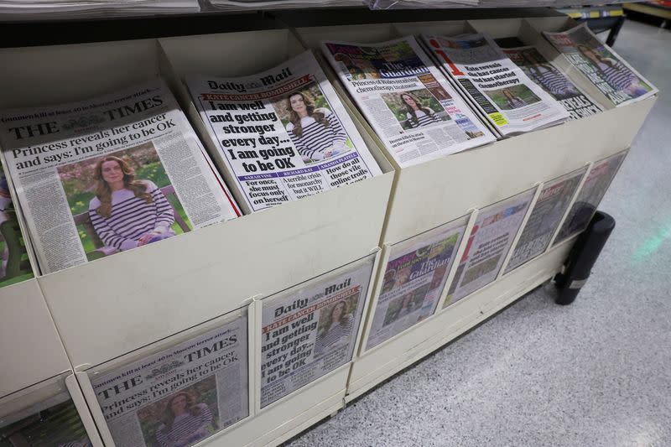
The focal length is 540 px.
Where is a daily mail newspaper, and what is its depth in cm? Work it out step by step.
Location: (282, 133)
Edge pixels: (188, 85), (374, 175)
Size in pixels = √((374 − 188)² + (175 − 85)²) = 207 px
True size ≈ 39.0 cm
Depth = focal length × true size ÷ size in pixels = 540 × 39.0 ÷ 207 = 101.7 cm
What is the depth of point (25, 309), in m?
0.735
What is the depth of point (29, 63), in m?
0.864
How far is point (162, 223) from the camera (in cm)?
85.6
